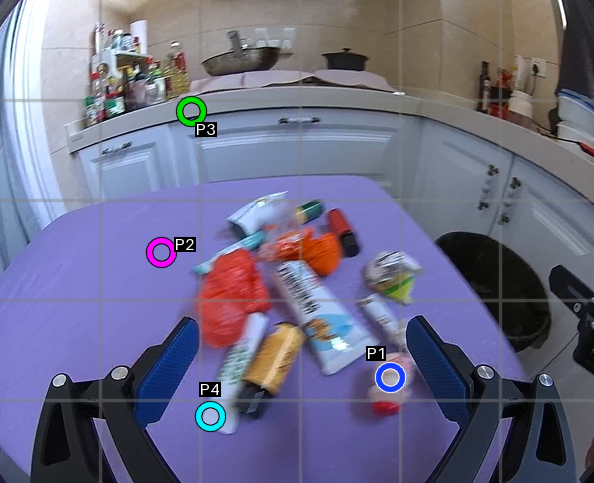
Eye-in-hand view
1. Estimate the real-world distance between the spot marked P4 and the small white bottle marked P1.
117 mm.
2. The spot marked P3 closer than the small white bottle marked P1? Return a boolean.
False
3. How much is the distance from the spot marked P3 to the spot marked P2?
515 mm.
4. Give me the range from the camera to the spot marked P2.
279 mm.
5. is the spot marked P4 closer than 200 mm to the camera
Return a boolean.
True
